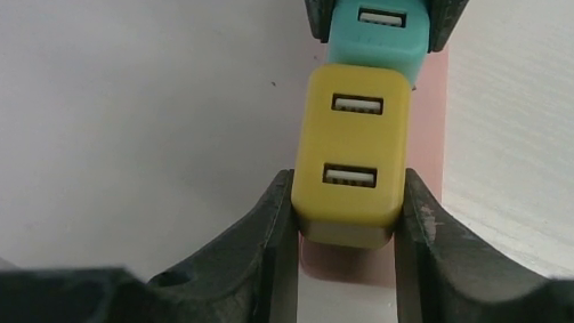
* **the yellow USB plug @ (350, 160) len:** 4.3 centimetres
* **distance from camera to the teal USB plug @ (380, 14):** 12.6 centimetres
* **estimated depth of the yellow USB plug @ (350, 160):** 11.2 centimetres
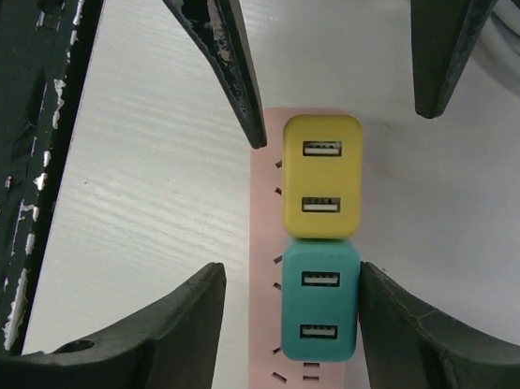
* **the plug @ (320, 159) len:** 3.9 centimetres
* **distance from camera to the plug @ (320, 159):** 12.8 centimetres
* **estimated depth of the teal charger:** 13.1 centimetres
